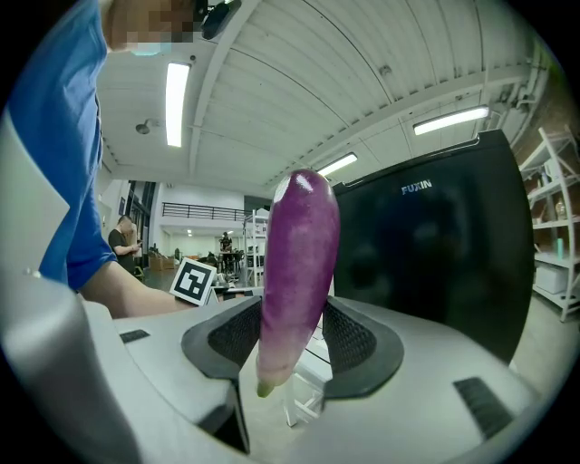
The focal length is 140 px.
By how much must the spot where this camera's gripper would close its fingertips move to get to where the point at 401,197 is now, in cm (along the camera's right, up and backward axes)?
(20.5, 11.3, -9.9)

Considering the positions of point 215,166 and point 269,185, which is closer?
point 215,166

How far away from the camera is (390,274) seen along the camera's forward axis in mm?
223

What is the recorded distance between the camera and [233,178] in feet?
10.756

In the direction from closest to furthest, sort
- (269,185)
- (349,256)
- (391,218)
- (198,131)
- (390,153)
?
(391,218)
(349,256)
(198,131)
(390,153)
(269,185)

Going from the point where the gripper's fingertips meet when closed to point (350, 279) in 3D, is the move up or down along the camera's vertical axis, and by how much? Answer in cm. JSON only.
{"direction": "down", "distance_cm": 6.2}

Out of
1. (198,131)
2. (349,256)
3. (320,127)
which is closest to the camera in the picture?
(349,256)

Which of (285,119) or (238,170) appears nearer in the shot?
(285,119)

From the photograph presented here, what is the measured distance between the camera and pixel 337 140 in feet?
6.543

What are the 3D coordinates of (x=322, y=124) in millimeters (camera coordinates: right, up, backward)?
(484, 1649, -1807)

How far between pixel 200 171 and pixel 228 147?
1.156m

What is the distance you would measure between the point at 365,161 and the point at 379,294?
343.6 cm

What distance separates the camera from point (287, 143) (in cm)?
223.6

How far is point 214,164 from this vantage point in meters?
2.601

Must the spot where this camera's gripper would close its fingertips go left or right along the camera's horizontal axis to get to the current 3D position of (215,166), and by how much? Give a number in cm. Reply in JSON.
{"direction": "left", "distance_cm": 168.1}

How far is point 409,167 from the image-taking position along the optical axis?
0.184 metres

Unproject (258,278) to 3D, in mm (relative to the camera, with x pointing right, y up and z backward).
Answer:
(-726, -1088, -2931)

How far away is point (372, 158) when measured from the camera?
2.607 meters

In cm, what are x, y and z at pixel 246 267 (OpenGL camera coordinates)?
(-109.5, -93.5, -324.7)

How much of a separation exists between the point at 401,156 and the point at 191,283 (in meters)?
3.907

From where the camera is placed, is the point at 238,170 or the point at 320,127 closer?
the point at 320,127

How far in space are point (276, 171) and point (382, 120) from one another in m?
2.405

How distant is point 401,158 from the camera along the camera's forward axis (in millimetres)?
2465

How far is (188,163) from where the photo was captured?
235.1cm

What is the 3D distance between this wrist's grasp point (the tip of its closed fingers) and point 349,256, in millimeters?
236

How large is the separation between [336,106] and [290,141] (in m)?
0.983

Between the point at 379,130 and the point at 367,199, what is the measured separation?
262.5 cm
